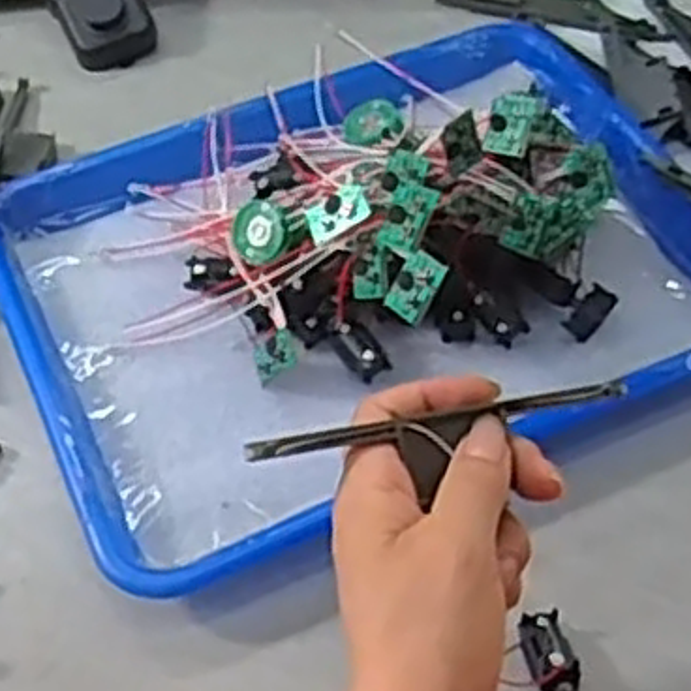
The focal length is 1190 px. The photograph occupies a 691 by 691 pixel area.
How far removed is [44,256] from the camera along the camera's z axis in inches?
23.12

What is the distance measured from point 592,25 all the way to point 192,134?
255 millimetres

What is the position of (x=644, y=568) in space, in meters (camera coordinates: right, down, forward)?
(0.120, 0.089, 0.497)

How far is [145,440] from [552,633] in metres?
0.19

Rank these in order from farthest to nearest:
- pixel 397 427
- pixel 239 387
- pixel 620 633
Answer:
pixel 239 387
pixel 620 633
pixel 397 427

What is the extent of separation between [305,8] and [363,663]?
476 mm

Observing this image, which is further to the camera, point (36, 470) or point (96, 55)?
point (96, 55)

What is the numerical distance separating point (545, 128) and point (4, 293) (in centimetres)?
26.8

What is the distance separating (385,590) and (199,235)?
26.9 centimetres

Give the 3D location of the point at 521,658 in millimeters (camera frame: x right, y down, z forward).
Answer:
(65, 117, 463)

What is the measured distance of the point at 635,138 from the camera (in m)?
0.61

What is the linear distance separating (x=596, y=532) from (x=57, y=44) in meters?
0.43

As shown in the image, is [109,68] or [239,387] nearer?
[239,387]

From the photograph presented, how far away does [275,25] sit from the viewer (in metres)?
0.71

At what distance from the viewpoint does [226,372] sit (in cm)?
54.3

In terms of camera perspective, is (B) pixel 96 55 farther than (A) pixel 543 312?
Yes

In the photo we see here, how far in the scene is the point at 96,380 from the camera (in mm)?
545

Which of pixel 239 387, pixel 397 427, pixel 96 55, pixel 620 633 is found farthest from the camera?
pixel 96 55

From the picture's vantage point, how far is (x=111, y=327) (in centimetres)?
56.2

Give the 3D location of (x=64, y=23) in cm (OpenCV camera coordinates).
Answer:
(-16.8, -19.3, 69.0)

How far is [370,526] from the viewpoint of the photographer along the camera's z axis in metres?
0.37

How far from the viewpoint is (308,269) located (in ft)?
1.74

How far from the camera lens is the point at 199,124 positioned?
24.40 inches
